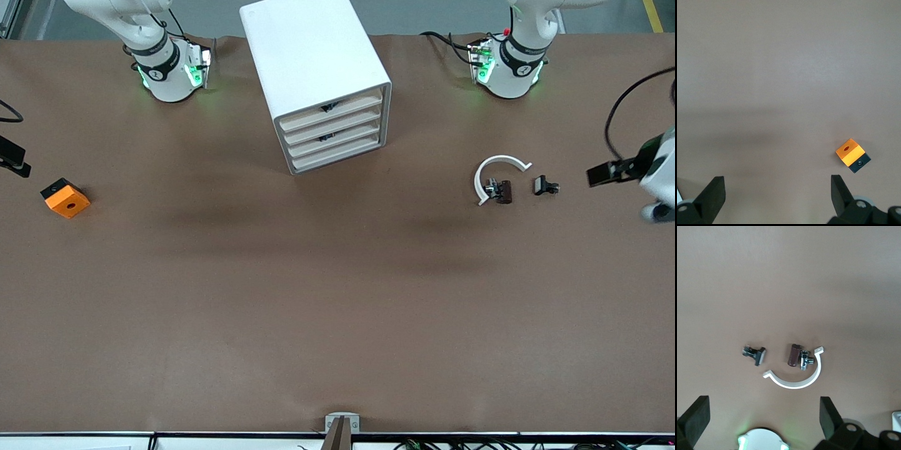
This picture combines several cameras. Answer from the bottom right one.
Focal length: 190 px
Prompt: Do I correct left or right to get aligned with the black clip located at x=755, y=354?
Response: left

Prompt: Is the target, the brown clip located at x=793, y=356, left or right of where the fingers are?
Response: right

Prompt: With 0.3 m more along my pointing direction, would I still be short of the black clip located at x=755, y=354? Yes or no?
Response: yes

